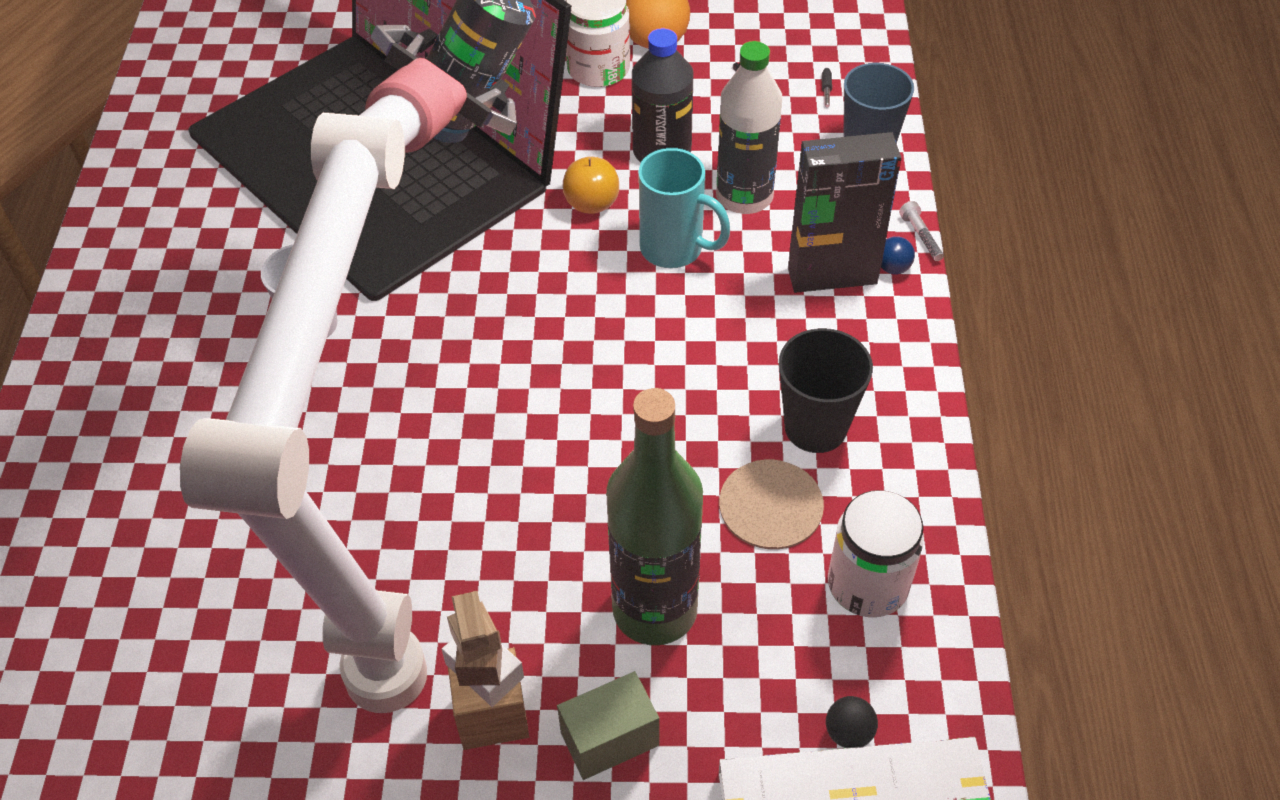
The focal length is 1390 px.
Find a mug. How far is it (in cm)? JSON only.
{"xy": [675, 213], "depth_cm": 141.1}
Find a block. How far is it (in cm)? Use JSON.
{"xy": [470, 621], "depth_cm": 102.8}
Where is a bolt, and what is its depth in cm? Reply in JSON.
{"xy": [925, 235], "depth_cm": 148.1}
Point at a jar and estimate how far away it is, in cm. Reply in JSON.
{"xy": [479, 49], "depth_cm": 121.1}
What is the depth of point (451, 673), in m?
1.121
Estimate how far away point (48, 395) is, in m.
1.383
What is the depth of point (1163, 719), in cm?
181.5
